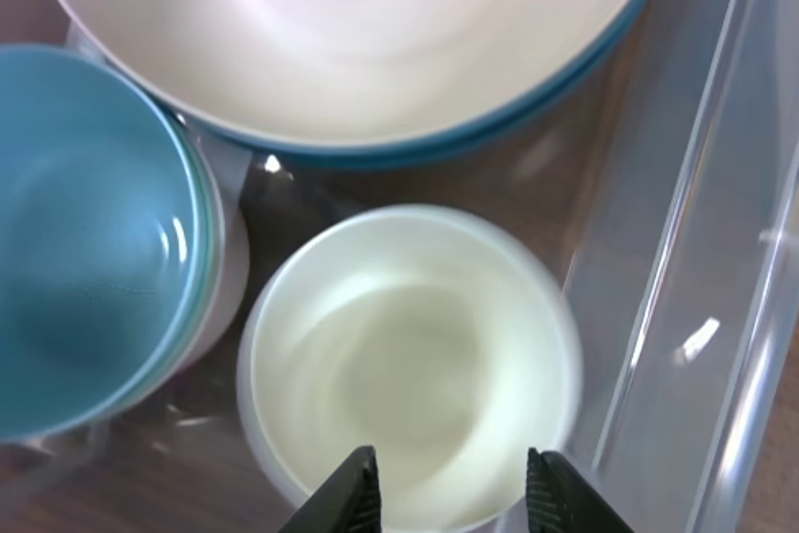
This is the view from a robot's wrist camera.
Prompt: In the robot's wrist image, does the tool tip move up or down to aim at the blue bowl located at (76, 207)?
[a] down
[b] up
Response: [b] up

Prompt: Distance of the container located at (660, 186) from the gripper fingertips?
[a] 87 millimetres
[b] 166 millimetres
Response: [b] 166 millimetres

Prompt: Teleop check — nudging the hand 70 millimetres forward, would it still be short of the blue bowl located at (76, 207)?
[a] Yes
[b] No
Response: [a] Yes

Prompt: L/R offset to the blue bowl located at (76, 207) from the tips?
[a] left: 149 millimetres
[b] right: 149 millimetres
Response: [a] left: 149 millimetres

